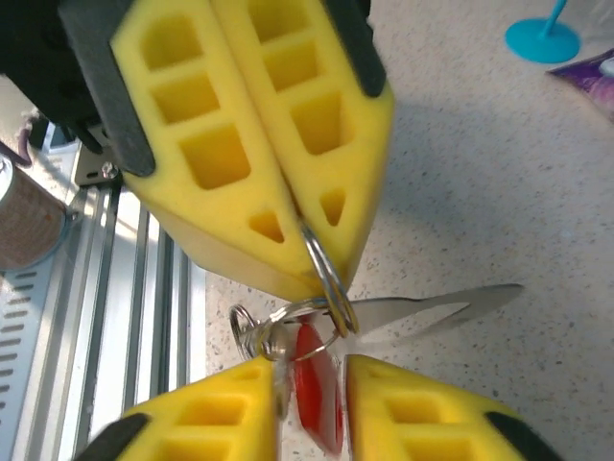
(1) am i right that the key at (317, 389) is further from camera than the flat silver strip at (432, 305)
[A] No
[B] Yes
Solution: A
(2) am i right that pixel (375, 103) is further from camera than pixel (54, 364)
[A] No
[B] Yes
Solution: A
(3) am i right that pixel (97, 235) is further from camera than pixel (217, 232)
[A] No
[B] Yes
Solution: B
(4) am i right that pixel (46, 319) is further from camera than pixel (41, 63)
[A] Yes
[B] No
Solution: A
(5) how far is the flat silver strip at (432, 305) from the key at (317, 389) in real life
[A] 10.0 cm
[B] 5.1 cm
[C] 19.7 cm
[D] 2.6 cm
Solution: C
(6) Pixel (422, 263) — depth?
[A] 13.5 cm
[B] 28.5 cm
Solution: B
(7) how far is it pixel (54, 364) to pixel (422, 263)
[A] 48.5 cm
[B] 27.9 cm
Solution: B
